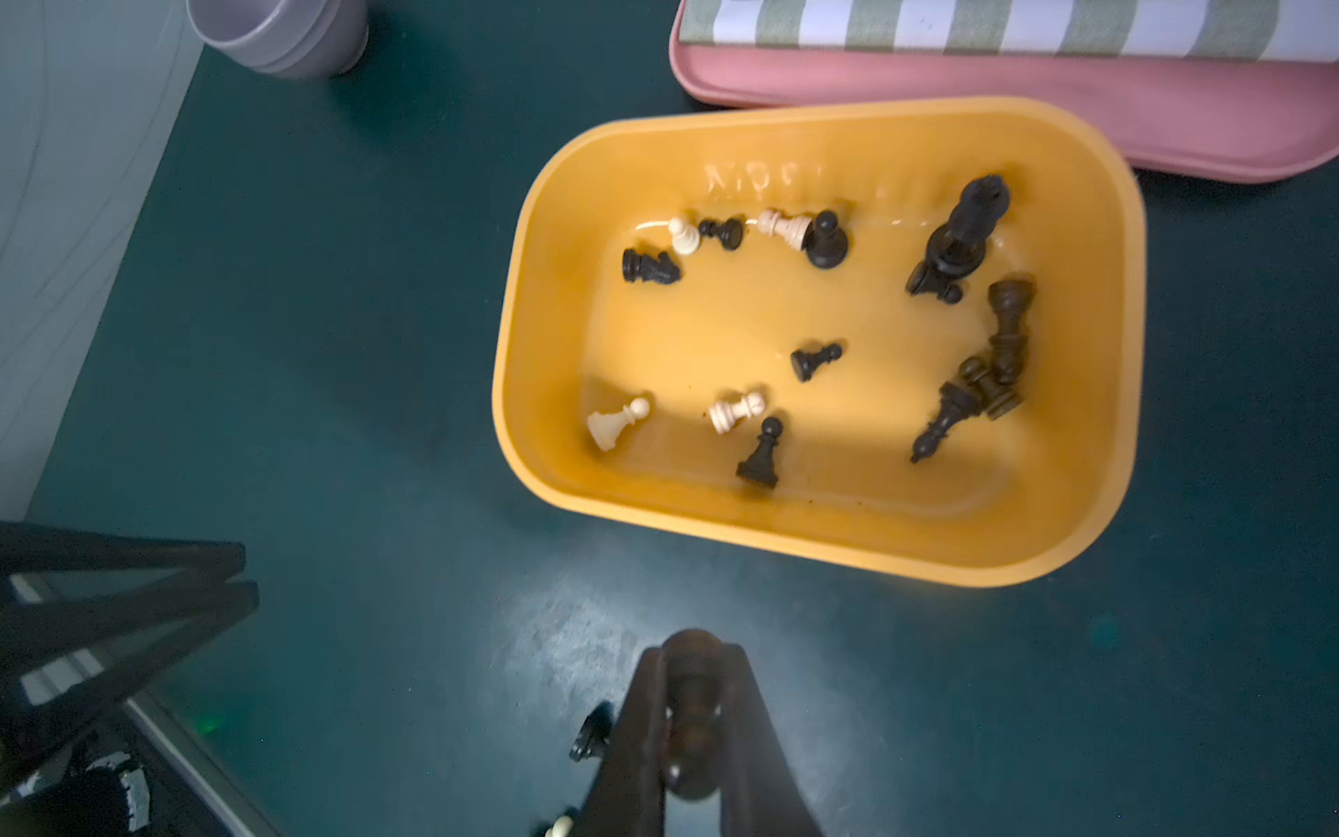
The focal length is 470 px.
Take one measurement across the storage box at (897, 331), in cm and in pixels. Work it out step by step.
Actual span ≈ 22.5 cm
Edge pixels: (507, 287), (1142, 360)
Span in the image = √((1142 - 507)² + (360 - 287)²) = 639 px
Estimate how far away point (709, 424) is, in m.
0.23
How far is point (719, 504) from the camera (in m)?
0.21
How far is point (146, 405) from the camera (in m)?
0.34
